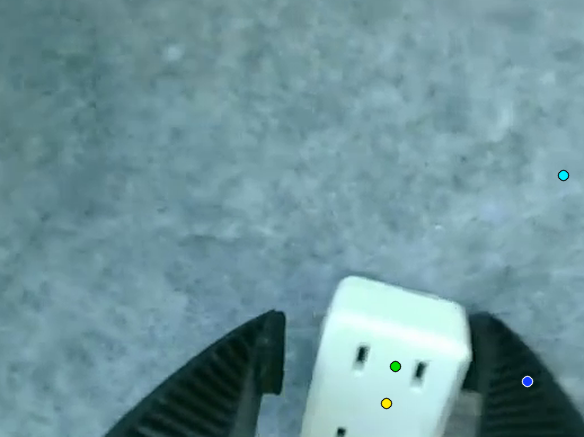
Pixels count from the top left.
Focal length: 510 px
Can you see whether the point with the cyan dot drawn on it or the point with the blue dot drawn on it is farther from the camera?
point with the cyan dot drawn on it
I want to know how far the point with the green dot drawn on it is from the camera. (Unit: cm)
11.9
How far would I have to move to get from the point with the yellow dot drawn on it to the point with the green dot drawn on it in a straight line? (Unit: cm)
1.1
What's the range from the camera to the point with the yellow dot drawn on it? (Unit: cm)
12.2
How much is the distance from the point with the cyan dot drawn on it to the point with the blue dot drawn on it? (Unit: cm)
5.4
